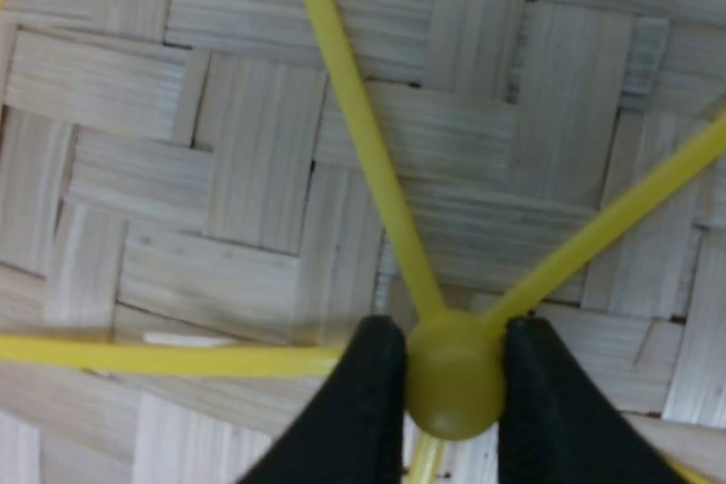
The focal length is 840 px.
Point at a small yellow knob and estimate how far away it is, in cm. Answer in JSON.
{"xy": [454, 362], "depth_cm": 11.4}
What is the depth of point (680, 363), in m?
0.127
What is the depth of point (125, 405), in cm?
13.4
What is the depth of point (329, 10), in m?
0.133
